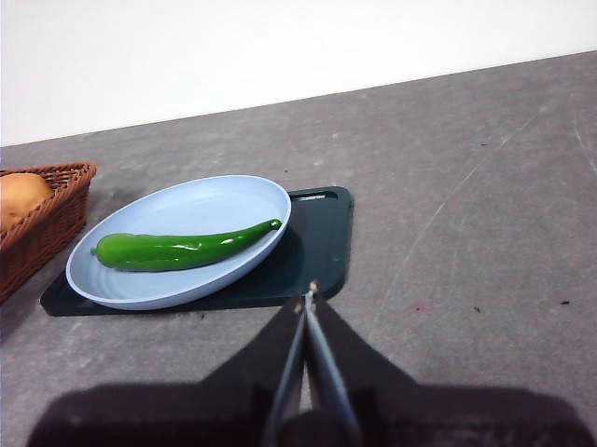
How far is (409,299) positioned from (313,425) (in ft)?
0.748

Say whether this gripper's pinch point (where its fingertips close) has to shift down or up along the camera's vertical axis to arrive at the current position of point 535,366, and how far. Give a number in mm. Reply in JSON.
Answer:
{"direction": "down", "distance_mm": 54}

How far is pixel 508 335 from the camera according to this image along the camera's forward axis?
253 mm

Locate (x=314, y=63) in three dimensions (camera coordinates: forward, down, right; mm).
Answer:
(710, -267, 15)

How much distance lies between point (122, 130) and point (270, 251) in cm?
58.7

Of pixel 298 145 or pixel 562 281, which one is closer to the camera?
pixel 562 281

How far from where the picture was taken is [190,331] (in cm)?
31.1

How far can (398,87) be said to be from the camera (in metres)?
0.695

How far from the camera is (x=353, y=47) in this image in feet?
2.261

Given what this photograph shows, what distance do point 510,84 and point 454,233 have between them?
0.370 metres

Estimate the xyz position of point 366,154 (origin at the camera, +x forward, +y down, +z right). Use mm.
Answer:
(504, -82, 72)

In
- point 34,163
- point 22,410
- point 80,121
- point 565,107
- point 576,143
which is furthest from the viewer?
point 80,121

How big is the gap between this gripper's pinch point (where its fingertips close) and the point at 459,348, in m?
0.158

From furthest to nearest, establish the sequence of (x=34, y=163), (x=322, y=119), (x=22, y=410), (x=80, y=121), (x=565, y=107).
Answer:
(x=80, y=121) → (x=34, y=163) → (x=322, y=119) → (x=565, y=107) → (x=22, y=410)

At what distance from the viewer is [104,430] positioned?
53 millimetres

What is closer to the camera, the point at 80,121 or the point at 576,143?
the point at 576,143

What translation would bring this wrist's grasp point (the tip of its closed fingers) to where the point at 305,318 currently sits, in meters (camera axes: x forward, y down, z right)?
(-0.021, 0.000, 0.000)

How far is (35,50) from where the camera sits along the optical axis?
2.456 ft

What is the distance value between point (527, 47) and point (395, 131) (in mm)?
300

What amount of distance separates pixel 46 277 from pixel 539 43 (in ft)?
2.425

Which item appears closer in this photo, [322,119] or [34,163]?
[322,119]

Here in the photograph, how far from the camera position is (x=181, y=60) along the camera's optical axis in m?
0.731

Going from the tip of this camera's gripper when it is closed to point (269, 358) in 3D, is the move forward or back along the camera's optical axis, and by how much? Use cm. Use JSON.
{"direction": "back", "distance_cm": 4.5}

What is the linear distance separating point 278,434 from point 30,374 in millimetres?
304

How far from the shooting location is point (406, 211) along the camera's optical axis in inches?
15.16

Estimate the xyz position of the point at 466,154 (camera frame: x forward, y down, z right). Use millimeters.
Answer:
(453, -73, 173)

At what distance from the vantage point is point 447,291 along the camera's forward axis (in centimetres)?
29.3
